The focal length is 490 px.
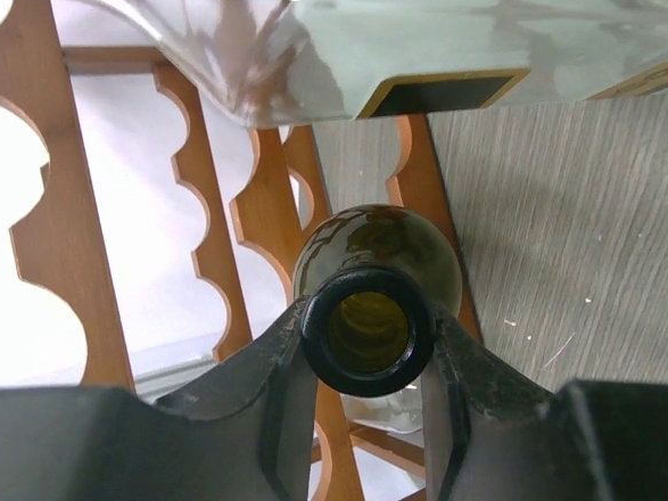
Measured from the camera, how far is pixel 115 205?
1.899 feet

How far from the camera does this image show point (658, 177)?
0.684 ft

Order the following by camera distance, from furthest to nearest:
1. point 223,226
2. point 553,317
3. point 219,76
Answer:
1. point 223,226
2. point 553,317
3. point 219,76

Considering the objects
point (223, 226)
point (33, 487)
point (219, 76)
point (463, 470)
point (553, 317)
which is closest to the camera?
point (33, 487)

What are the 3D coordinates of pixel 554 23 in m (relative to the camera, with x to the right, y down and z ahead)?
(0.044, -0.046, 0.095)

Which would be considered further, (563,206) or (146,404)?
(563,206)

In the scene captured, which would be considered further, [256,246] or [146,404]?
[256,246]

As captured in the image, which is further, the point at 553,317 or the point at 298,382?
the point at 553,317

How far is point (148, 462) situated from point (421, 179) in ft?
1.039

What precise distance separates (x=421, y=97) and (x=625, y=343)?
19.7 centimetres

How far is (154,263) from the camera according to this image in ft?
2.079

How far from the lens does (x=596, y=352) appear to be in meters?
0.257

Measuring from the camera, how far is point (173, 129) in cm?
55.5

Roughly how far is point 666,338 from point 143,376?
24.52 inches

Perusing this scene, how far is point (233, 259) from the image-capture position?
0.498 meters

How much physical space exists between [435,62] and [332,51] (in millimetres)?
24

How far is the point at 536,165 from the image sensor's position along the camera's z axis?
0.893 feet

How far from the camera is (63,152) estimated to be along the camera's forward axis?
0.871ft

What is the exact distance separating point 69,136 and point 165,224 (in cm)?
35.2

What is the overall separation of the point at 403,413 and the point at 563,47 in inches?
12.09

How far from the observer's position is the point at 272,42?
81 millimetres

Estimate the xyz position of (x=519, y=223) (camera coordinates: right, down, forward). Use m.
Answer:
(0.114, -0.016, 0.293)

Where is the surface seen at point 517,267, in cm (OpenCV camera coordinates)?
(11.6, 1.0, 30.1)
